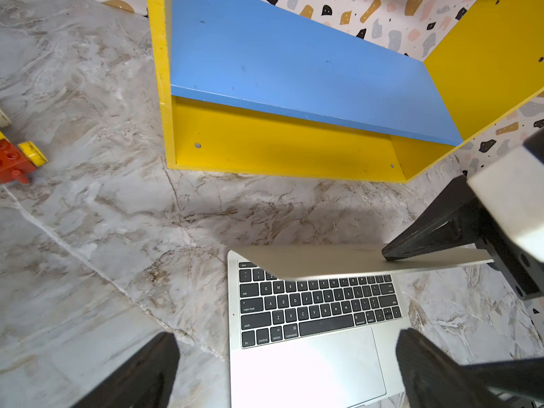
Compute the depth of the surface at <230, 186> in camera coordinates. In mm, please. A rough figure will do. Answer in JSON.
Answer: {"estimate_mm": 378}
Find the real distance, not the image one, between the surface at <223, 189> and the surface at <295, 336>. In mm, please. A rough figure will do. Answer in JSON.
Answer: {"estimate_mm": 229}
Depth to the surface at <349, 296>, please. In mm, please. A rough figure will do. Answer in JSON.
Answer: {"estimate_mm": 356}
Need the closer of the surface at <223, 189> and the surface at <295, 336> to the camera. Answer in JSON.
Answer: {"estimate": "surface at <295, 336>"}
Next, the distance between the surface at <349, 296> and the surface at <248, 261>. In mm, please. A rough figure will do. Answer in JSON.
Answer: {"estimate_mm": 172}
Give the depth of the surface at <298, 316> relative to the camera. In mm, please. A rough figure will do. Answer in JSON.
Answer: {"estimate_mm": 321}
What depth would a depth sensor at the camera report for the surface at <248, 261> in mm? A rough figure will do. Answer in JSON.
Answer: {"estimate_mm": 330}
